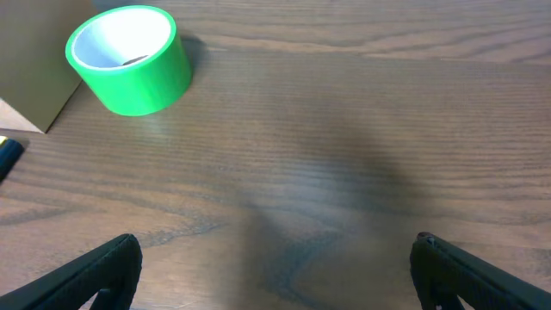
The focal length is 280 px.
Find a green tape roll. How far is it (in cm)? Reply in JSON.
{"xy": [125, 55], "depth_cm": 26.9}
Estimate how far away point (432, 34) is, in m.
0.294
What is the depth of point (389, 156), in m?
0.219
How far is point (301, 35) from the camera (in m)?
0.297
